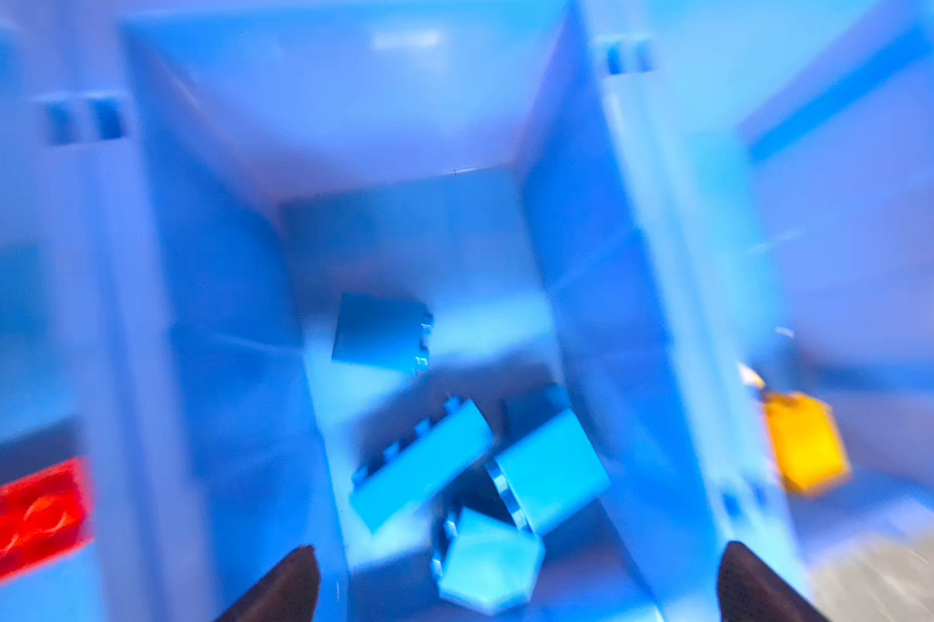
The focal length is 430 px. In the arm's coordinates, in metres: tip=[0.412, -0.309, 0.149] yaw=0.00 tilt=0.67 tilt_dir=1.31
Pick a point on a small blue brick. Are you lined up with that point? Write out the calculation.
Small blue brick: at (486, 574)
Going straight down, the gripper lands at: (468, 474)
Offset right in the picture ≈ 0.006 m
Offset up in the picture ≈ -0.036 m
Picture right, in the arm's axes = (cos(yaw), sin(yaw)) = (cos(0.00), sin(0.00)) = (1.000, 0.000)
Picture up, in the arm's axes = (-sin(yaw), cos(yaw)) = (0.000, 1.000)
Move = offset right × picture right + offset up × picture up = 0.006 × (1.000, 0.000) + (-0.036) × (0.000, 1.000) = (0.006, -0.036) m
New position = tip + move = (0.412, -0.309) + (0.006, -0.036) = (0.418, -0.345) m
Distance to move = √(0.006² + (-0.036)²) = 0.036 m
Lined up (within 0.02 m)? 0.036 ≥ 0.02, so no
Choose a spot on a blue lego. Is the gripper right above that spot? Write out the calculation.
Blue lego: at (384, 329)
Going straight down, the gripper lands at: (468, 474)
Offset right in the picture ≈ -0.042 m
Offset up in the picture ≈ 0.065 m
Picture right, in the arm's axes = (cos(yaw), sin(yaw)) = (cos(0.00), sin(0.00)) = (1.000, 0.000)
Picture up, in the arm's axes = (-sin(yaw), cos(yaw)) = (0.000, 1.000)
Move = offset right × picture right + offset up × picture up = -0.042 × (1.000, 0.000) + 0.065 × (0.000, 1.000) = (-0.042, 0.065) m
New position = tip + move = (0.412, -0.309) + (-0.042, 0.065) = (0.370, -0.244) m
Distance to move = √((-0.042)² + 0.065²) = 0.077 m
Lined up (within 0.02 m)? 0.077 ≥ 0.02, so no
